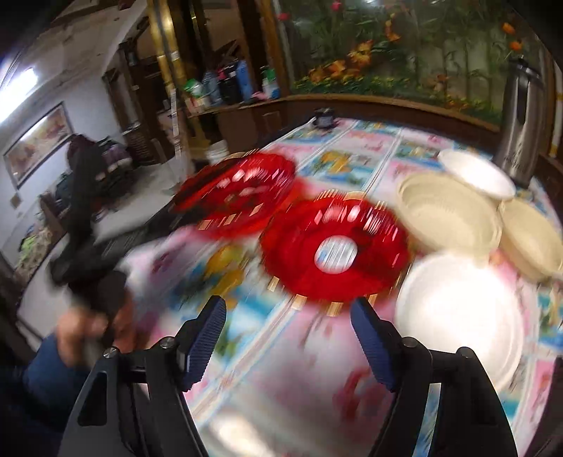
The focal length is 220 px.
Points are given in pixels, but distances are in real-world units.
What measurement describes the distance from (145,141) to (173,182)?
157.4 centimetres

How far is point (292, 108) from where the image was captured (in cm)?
131.6

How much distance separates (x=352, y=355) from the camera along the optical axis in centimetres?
16.0

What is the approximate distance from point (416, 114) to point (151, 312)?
137.8 cm

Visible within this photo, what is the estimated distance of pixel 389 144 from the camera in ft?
1.424

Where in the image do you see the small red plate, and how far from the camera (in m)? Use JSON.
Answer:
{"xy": [334, 248], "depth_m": 0.247}

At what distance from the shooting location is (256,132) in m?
1.453

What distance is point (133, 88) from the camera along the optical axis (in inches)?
82.94

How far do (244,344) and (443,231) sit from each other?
27.3 centimetres

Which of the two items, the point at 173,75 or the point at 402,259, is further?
the point at 173,75

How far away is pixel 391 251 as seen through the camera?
0.228 metres

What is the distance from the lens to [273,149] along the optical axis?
0.493m

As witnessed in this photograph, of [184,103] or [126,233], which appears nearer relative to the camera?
[126,233]

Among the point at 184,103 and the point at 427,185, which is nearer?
the point at 427,185

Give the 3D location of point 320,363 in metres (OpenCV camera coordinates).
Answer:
(0.027, 0.102, 0.160)

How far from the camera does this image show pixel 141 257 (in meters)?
0.289

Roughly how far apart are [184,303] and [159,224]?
0.387 feet

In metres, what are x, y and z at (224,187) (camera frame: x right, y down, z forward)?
(-0.111, -0.096, 0.359)
